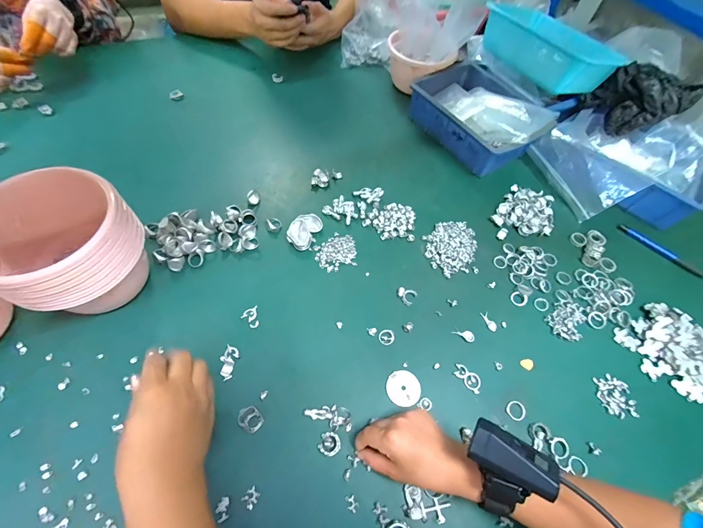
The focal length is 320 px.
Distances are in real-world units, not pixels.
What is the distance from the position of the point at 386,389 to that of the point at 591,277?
37.4 cm

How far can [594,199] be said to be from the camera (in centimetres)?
55.8

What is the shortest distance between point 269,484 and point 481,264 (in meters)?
0.415

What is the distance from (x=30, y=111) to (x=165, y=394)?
0.665 metres

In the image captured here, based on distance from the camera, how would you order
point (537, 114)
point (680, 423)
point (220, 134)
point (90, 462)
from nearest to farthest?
point (90, 462)
point (680, 423)
point (537, 114)
point (220, 134)

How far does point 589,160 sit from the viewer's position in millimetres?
563

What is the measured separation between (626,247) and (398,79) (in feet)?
1.845

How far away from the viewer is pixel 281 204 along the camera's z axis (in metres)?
0.546

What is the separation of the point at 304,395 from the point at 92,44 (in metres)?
0.920

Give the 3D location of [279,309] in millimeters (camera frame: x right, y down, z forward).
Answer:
(-102, 64, 453)

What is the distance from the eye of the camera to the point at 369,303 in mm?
466

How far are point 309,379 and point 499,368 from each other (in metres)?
0.252

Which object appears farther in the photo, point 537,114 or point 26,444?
point 537,114

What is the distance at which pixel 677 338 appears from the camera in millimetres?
452

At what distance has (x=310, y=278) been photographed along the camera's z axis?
18.93 inches

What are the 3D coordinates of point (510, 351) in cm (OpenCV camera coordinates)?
(22.1, 12.1, 44.5)

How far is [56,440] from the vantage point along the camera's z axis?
1.163 ft

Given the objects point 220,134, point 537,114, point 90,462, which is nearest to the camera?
point 90,462

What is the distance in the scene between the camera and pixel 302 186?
1.872 ft

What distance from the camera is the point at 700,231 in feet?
1.836

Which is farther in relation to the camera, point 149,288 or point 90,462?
point 149,288

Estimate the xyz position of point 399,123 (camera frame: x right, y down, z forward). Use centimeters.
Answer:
(10.2, -30.1, 68.6)

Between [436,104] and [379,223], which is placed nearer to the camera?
[379,223]
